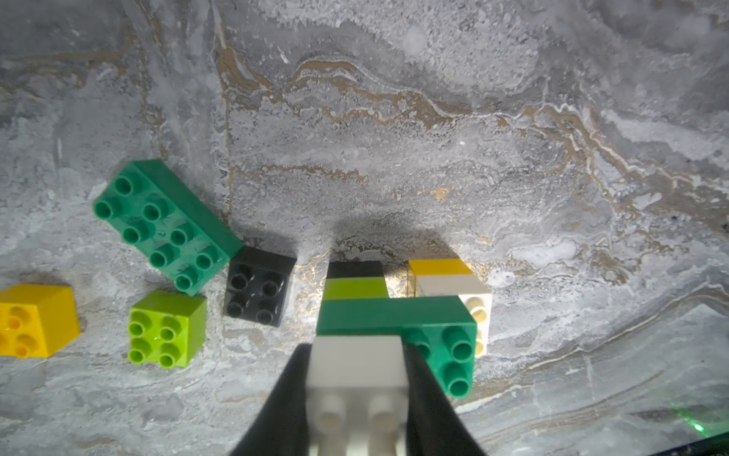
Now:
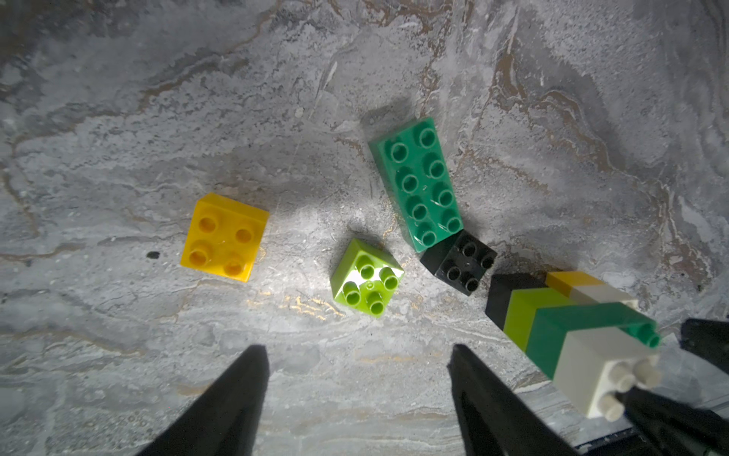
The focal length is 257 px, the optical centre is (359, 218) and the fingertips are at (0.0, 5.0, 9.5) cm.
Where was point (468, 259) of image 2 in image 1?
[247, 291]
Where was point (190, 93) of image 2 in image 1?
out of view
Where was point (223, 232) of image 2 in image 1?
out of view
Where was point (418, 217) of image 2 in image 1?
[159, 264]
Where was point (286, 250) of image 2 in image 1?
[102, 315]
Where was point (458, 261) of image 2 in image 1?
[230, 297]
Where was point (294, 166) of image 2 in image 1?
[70, 241]
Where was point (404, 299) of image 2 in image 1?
[241, 336]
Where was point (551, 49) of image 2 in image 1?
[276, 17]
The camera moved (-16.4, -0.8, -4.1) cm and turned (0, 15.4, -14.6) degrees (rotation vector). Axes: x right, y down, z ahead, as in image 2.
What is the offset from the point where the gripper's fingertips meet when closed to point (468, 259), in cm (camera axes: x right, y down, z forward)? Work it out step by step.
Match in image 1: (247, 291)
Lens distortion: small
Without the rotation = (247, 291) rotated by (0, -15.4, 14.6) degrees = (133, 259)
Shift in x = 133 - 468 = -335 px
Pixels from centre = 133 - 359 = -226 px
Depth = (focal length * move right - pixels from centre * move ahead) / shift = (257 * (-16.4) - (-226) * (-4.1)) / (-335) = (-4214.8 - 926.6) / (-335) = -5141.4 / (-335) = 15.3 cm
Right of the camera = (x - centre x) * depth / focal length = (468 - 359) * 15.3 / 257 = 6.5 cm
Down from the camera = (y - centre y) * depth / focal length = (259 - 218) * 15.3 / 257 = 2.4 cm
Offset = (right, down, depth) - fingertips = (6.5, 2.4, 15.3) - (0.0, 5.0, 9.5) = (6.5, -2.6, 5.8) cm
Between the fingers? no
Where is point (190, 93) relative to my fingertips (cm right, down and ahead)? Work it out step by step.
Match in image 1: out of view, so can't triangulate
Depth: about 12.2 cm
Right of the camera: about -8.1 cm
Down from the camera: about -5.6 cm
Offset = (right, down, depth) - fingertips = (-8.1, -5.6, 12.2) - (0.0, 5.0, 9.5) = (-8.1, -10.6, 2.7) cm
Between the fingers? no
